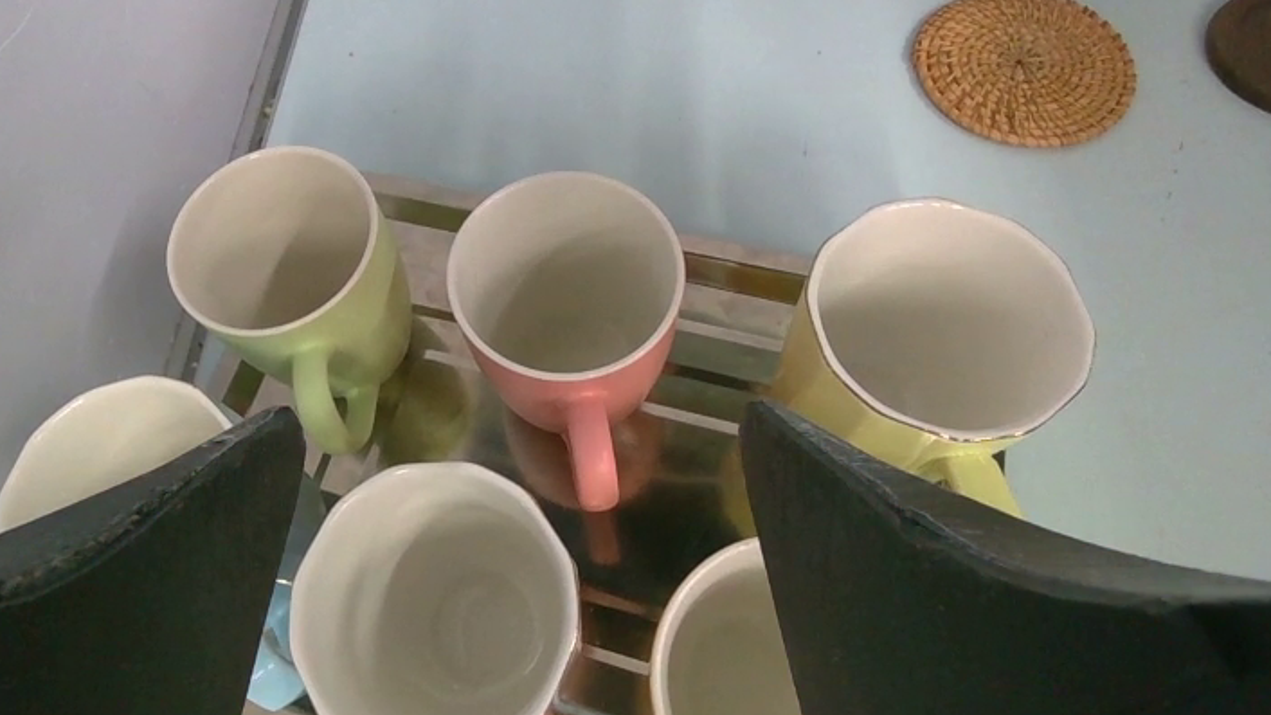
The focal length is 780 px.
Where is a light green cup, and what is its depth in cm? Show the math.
Pixel: (287, 262)
Edges: (210, 176), (393, 370)
Size in the image = √((393 − 210)² + (370 − 176)²) = 267 px
True size ≈ 10.7 cm
Distance = focal length × true size / size in the image = 780 × 10.7 / 267 = 31.3 cm
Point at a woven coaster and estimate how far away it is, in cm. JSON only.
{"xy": [1023, 65], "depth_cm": 40.3}
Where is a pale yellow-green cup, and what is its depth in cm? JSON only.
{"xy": [937, 334], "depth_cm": 27.5}
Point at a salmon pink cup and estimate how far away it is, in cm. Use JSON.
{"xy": [567, 298], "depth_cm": 34.0}
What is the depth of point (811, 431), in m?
0.122
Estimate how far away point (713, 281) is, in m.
0.372
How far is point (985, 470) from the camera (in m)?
0.229
